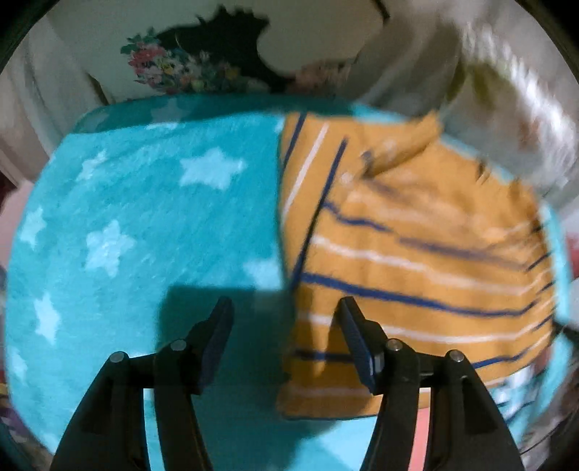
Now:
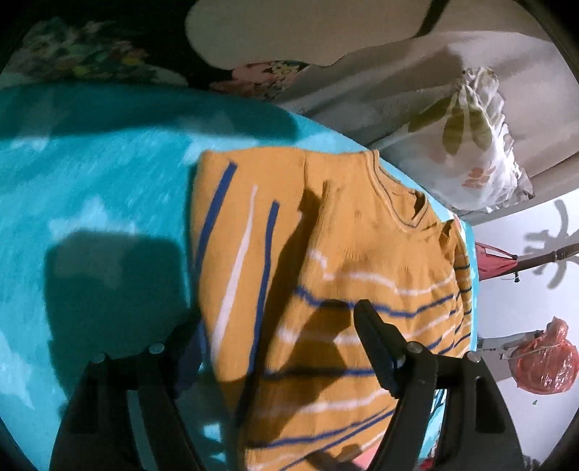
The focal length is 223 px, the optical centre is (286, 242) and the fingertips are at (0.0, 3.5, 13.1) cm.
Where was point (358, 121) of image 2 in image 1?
[412, 107]
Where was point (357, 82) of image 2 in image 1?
[395, 72]
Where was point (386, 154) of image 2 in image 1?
[446, 130]
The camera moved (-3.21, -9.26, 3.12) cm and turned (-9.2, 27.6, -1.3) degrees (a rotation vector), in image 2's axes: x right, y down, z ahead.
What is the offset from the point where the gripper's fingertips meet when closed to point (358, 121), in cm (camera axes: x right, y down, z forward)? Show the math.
Match in image 1: (412, 107)
Lens distortion: too large to triangulate
Estimated depth: about 26.9 cm
Right of the camera: about 10.1 cm
Down from the camera: about -17.1 cm
Offset = (right, down, depth) - fingertips = (10.1, -17.1, 26.9) - (0.0, 3.5, 13.1) = (10.1, -20.6, 13.8) cm
Between the fingers? no
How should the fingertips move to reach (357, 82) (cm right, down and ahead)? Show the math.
Match in image 1: (395, 72)
Lens distortion: too large to triangulate
Estimated depth: about 20.0 cm
Right of the camera: about 8.2 cm
Down from the camera: about -18.6 cm
Offset = (right, down, depth) - fingertips = (8.2, -18.6, 20.0) - (0.0, 3.5, 13.1) = (8.2, -22.1, 6.9) cm
Between the fingers? no
